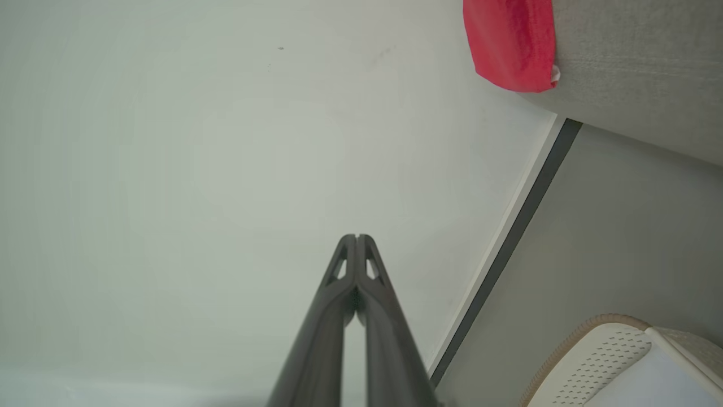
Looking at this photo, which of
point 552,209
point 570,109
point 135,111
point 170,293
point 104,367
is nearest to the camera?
point 570,109

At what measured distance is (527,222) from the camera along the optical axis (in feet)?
2.173

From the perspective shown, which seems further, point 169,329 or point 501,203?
point 169,329

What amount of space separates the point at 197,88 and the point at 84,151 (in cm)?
25.8

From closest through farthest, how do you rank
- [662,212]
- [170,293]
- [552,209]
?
[662,212] → [552,209] → [170,293]

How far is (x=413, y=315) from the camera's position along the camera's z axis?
80.4 centimetres

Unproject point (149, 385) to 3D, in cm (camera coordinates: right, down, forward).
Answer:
(-69.9, 53.7, 88.5)

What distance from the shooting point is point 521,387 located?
2.030 ft

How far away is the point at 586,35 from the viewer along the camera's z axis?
192mm

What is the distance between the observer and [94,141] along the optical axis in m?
0.488

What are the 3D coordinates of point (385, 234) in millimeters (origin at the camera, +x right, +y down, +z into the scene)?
(60, 23, 652)

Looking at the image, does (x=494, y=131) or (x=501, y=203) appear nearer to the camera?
(x=494, y=131)

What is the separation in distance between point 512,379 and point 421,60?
0.736m

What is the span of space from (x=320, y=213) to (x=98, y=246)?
506mm

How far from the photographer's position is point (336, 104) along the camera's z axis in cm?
49.9

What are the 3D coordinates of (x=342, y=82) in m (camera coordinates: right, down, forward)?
(-0.031, -0.248, 0.483)

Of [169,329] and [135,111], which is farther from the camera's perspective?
[169,329]

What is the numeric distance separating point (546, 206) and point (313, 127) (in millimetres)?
542

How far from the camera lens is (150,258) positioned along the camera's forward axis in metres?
0.630

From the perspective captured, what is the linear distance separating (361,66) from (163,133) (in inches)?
14.91

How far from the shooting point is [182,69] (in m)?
0.450

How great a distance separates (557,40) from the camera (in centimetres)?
22.0

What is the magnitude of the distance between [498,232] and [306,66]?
55.8 centimetres
